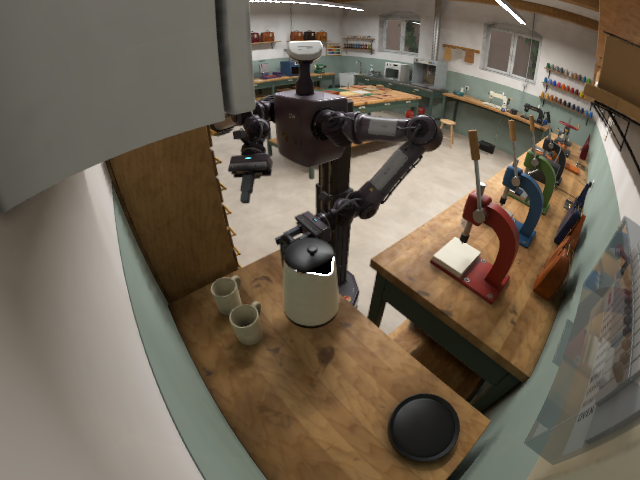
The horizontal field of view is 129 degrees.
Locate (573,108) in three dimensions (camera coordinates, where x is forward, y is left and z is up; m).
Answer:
(3.108, -4.337, 2.250)

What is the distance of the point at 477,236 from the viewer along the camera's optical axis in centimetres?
114.1

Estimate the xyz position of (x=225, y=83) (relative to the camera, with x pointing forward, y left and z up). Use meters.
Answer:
(0.129, 0.050, 0.083)

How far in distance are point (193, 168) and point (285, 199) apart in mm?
2310

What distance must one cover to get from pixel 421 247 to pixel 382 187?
406mm

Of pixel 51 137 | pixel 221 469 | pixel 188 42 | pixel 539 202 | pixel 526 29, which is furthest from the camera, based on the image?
pixel 526 29

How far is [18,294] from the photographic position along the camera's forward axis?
0.072 meters

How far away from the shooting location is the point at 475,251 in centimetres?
100.2

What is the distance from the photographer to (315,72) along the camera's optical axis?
619.1cm

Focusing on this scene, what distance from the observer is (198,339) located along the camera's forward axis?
758mm

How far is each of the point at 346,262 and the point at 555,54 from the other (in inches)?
208.75

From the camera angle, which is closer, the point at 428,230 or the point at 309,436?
the point at 309,436

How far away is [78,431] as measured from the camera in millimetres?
68

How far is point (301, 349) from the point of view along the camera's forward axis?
74.8cm

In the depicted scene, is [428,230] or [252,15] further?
[252,15]

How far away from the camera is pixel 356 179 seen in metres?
3.443

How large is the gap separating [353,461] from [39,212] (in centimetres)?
69.5

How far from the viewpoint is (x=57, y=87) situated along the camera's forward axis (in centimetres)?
7.1

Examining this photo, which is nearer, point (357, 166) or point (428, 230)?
point (428, 230)

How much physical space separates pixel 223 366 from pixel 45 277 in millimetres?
682

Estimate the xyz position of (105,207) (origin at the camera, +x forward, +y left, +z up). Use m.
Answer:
(0.405, 0.383, 0.058)

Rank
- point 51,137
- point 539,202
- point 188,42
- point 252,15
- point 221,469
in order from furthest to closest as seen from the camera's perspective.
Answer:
point 252,15, point 539,202, point 221,469, point 188,42, point 51,137

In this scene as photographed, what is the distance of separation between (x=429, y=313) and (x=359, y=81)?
6580 mm
